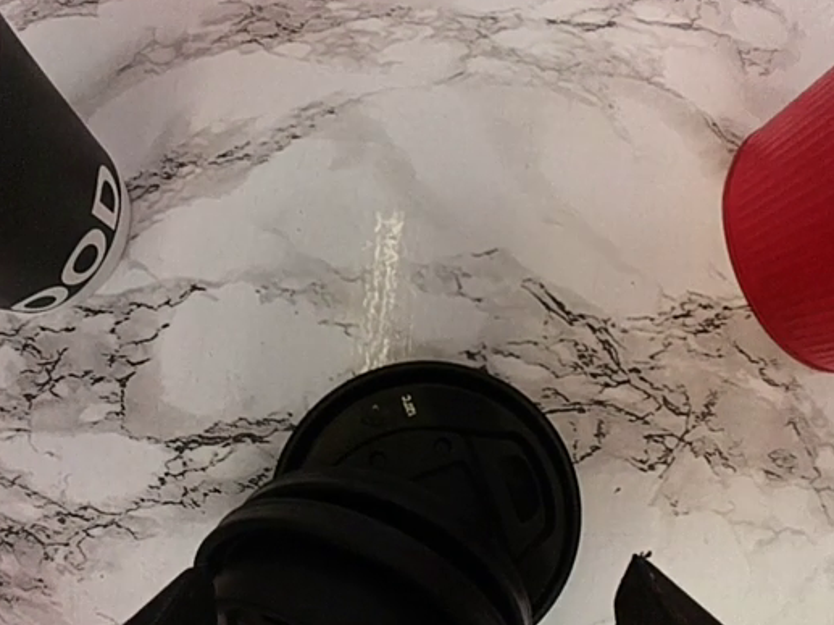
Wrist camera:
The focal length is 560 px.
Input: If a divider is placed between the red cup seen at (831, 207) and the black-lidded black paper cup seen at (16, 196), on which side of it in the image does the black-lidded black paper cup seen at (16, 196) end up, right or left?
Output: left
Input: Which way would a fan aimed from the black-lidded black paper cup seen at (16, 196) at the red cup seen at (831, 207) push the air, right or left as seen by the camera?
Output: right
